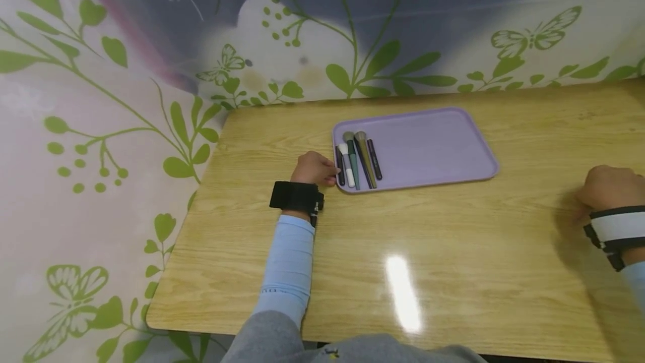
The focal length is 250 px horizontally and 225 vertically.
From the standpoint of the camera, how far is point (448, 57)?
1.633 ft

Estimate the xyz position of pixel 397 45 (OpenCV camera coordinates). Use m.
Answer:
(0.145, -0.293, 0.491)

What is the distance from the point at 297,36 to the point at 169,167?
37.4cm

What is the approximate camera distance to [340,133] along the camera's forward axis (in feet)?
1.918

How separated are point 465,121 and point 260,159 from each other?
1.524 ft

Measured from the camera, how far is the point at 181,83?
0.576m

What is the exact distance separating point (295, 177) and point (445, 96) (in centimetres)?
46.9

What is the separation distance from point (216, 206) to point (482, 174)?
1.752ft

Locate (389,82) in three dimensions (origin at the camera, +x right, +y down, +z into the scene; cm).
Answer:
(15.0, -24.7, 57.2)

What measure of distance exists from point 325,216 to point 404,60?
383 mm

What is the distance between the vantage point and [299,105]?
2.307ft

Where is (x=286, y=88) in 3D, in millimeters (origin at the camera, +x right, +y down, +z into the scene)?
(-89, -257, 630)

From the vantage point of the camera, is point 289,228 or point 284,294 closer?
point 284,294

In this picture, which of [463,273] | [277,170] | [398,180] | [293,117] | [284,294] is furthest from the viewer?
[293,117]

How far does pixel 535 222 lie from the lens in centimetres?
41.5

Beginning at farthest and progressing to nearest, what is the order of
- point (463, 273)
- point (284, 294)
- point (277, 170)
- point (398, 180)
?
point (277, 170)
point (398, 180)
point (463, 273)
point (284, 294)

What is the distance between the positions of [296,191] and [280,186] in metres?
0.028

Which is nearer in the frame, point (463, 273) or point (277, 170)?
point (463, 273)

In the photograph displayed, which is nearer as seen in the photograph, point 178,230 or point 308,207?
point 308,207

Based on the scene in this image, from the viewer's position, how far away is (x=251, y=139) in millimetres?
643

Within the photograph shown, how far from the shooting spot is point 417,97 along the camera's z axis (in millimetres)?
653

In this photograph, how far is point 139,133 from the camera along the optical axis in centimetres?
42.3

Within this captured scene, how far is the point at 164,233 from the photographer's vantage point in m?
0.470
